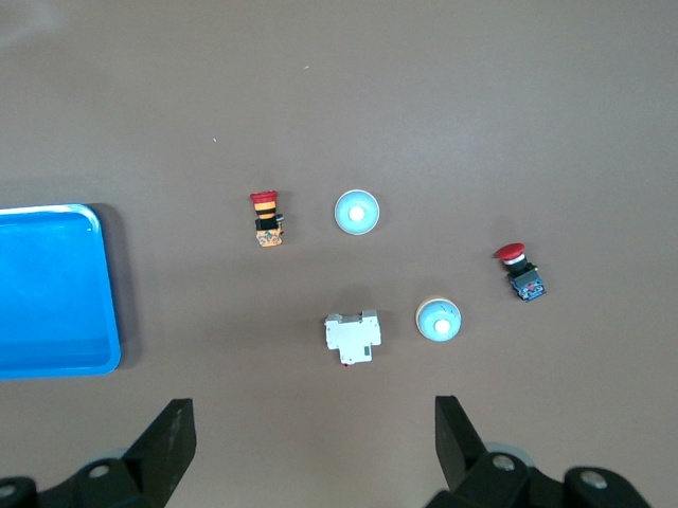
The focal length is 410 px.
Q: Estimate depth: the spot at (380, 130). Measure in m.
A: The spot at (380, 130) lies at roughly 0.575 m from the camera.
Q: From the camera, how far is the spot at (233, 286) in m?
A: The depth of the spot at (233, 286) is 0.624 m.
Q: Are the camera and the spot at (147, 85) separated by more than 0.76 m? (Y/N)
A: N
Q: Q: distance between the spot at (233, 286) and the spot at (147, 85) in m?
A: The vector from the spot at (233, 286) to the spot at (147, 85) has a length of 0.317 m.
